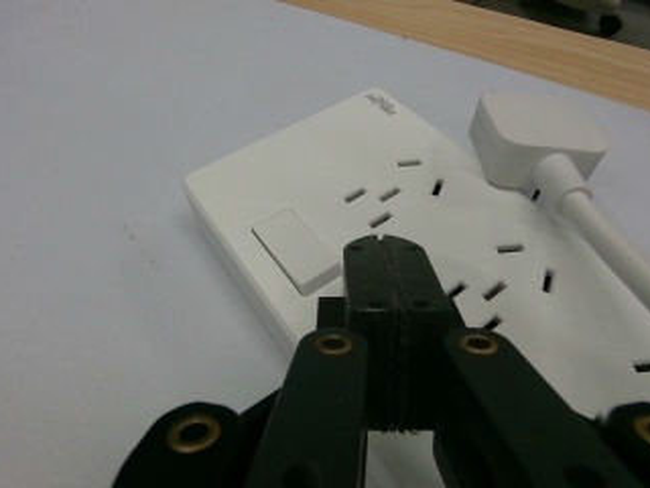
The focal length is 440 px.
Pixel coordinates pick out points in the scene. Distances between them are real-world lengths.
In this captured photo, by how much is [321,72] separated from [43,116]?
13.5 centimetres

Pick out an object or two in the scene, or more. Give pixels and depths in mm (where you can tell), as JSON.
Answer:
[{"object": "white power strip", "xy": [441, 218], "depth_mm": 132}, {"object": "white plug", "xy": [535, 133], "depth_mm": 131}, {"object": "white cable", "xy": [644, 295]}, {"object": "rocker switch", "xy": [295, 249], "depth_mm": 128}]

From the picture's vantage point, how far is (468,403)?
0.202 ft

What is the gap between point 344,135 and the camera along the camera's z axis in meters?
0.157

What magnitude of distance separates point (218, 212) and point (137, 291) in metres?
0.042

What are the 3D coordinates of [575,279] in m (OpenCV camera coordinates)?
(0.069, 0.010, 0.118)

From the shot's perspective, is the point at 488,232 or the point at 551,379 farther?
the point at 488,232

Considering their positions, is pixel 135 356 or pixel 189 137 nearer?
pixel 135 356

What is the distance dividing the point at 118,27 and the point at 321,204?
0.204 m

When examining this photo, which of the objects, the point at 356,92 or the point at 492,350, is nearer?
the point at 492,350

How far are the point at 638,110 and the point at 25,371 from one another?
10.32 inches

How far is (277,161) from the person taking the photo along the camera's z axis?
0.151 metres

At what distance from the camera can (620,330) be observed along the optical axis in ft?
0.356

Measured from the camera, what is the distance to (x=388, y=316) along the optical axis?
0.077 metres

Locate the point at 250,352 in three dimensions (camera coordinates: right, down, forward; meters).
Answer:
(-0.023, 0.034, 0.137)

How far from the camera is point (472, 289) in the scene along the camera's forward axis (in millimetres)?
117

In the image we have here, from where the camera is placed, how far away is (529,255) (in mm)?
123

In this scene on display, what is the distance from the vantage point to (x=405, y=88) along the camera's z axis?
213mm
